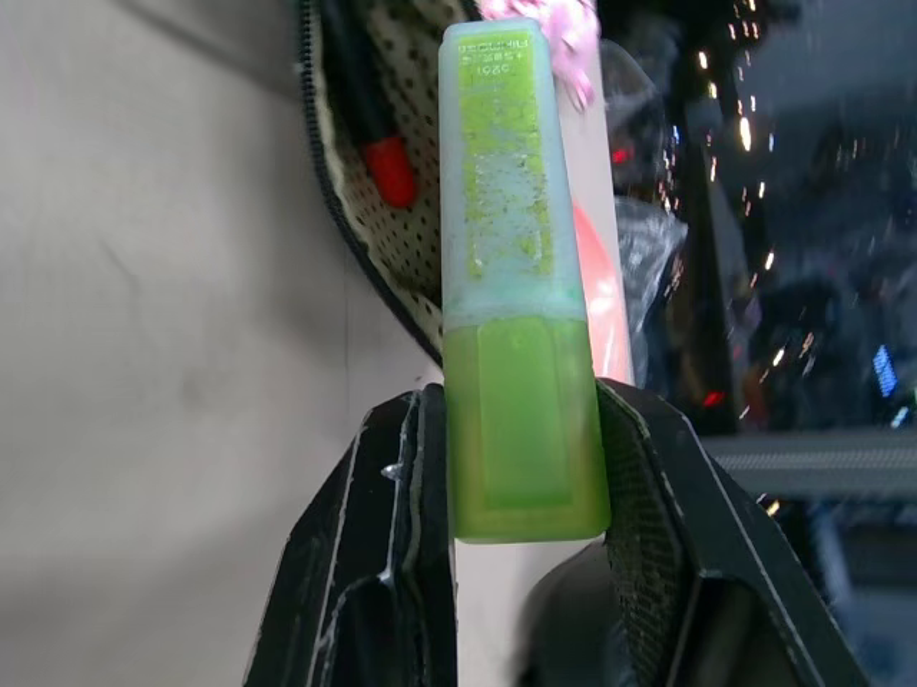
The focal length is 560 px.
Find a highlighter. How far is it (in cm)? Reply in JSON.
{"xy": [526, 458], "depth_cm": 8.3}
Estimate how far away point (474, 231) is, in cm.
10.1
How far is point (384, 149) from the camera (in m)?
0.19
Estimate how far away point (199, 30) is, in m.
0.19
